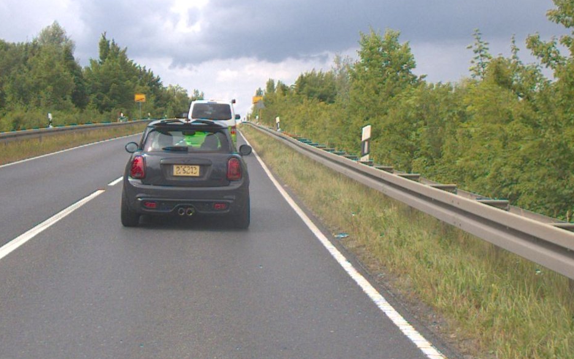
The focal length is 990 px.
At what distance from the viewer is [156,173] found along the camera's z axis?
12.6 meters

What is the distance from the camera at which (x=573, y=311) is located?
24.1 feet

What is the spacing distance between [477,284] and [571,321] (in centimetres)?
168

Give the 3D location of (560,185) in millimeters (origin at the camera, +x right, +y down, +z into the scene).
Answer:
(3022, 47, 11377)

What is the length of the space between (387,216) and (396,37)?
22.0 meters

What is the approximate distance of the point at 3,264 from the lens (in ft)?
31.5

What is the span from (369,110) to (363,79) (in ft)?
3.07

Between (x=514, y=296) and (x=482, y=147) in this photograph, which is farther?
(x=482, y=147)

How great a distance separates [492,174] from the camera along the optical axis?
14699mm

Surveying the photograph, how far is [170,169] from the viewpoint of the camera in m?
12.7

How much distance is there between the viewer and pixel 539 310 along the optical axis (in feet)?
24.6

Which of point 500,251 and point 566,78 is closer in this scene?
point 500,251

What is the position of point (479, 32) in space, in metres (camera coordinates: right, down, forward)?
(3.81, -2.78, 19.94)

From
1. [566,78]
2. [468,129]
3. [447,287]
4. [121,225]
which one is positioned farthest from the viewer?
[468,129]

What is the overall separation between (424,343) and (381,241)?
472 cm

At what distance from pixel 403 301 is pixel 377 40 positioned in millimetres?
26104

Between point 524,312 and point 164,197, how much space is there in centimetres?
609

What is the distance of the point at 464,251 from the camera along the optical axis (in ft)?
32.5

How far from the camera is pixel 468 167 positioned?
1672cm

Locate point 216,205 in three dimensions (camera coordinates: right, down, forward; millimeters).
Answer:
(-900, 323, 12651)

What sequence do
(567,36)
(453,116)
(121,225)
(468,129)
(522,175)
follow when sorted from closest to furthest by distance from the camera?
1. (567,36)
2. (121,225)
3. (522,175)
4. (468,129)
5. (453,116)

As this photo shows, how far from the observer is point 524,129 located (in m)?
13.2

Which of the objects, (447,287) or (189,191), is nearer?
(447,287)
